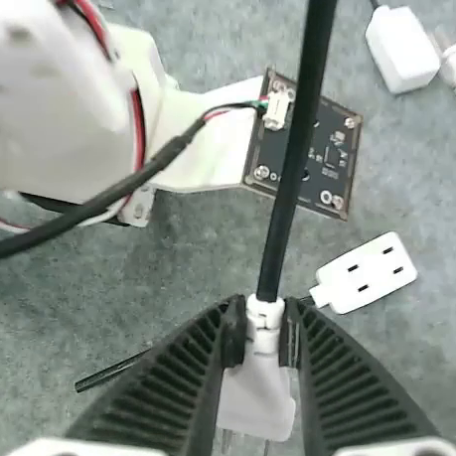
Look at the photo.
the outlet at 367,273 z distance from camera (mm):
246
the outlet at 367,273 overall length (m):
0.06
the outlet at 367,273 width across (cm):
3
